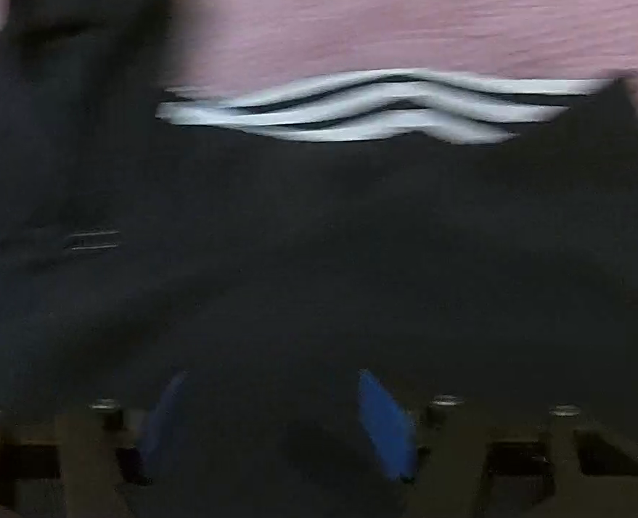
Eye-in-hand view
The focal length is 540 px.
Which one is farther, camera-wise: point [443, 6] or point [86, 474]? point [443, 6]
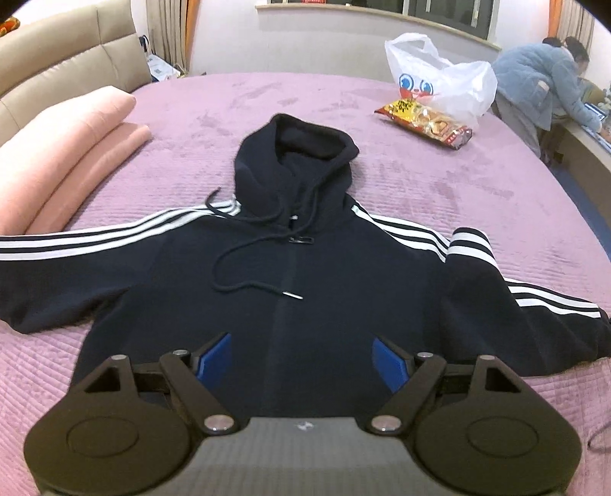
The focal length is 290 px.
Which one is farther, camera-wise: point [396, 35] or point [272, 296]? point [396, 35]
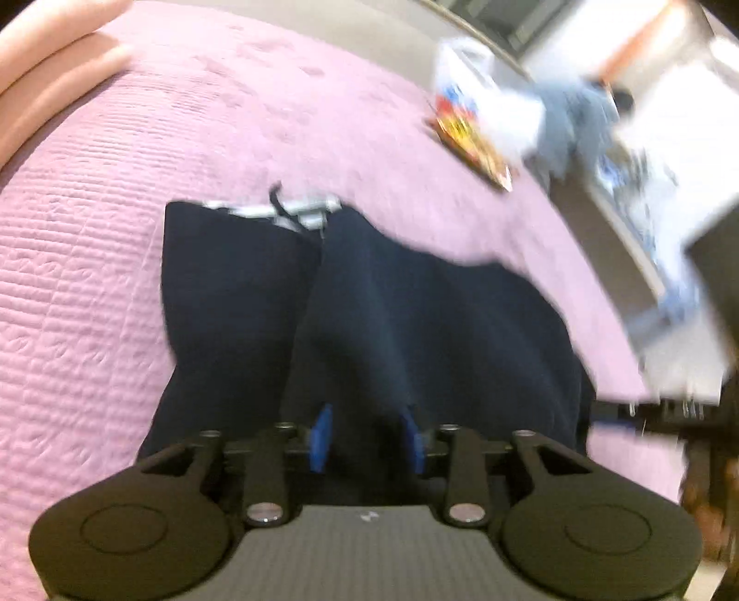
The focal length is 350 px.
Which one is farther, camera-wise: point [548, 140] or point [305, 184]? point [548, 140]
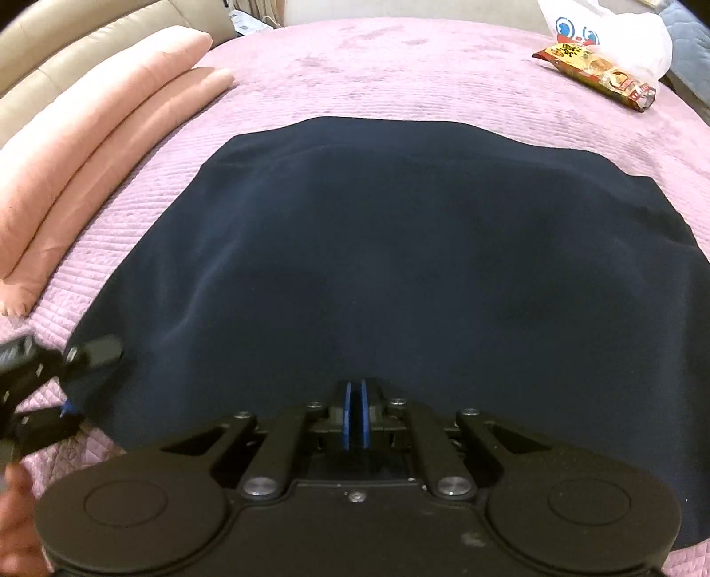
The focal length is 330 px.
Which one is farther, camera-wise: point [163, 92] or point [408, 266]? point [163, 92]
